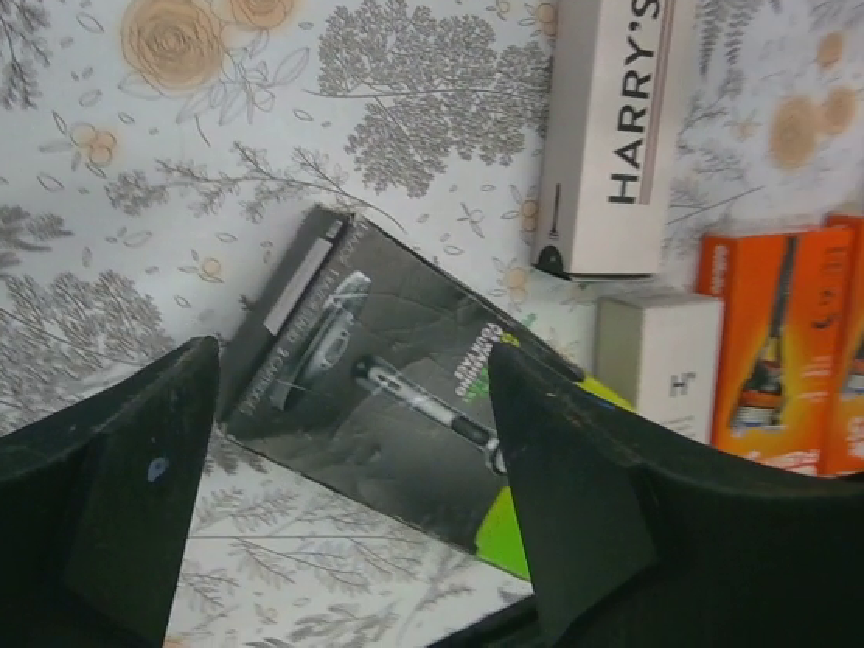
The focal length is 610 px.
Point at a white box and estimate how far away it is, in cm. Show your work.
Position in the image: (623, 73)
Edges: (552, 89), (688, 103)
Apparent size = √((688 − 552)² + (103 − 89)²) = 137 px
Physical size ≈ 6.6 cm
Depth = focal length × physical size / apparent size = 610 × 6.6 / 137 = 29.4 cm
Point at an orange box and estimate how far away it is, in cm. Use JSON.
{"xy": [779, 283], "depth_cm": 35.8}
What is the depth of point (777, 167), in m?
0.373
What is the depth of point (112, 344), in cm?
25.5
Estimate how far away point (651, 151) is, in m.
0.291
